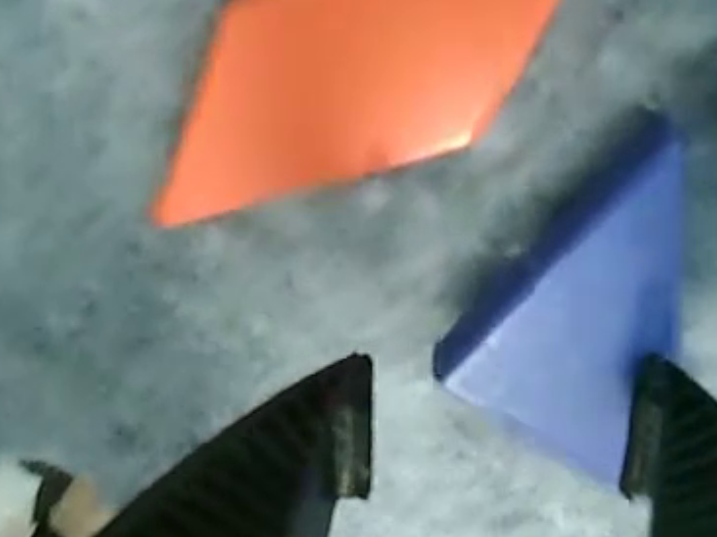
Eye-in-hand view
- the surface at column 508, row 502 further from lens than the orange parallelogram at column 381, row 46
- yes
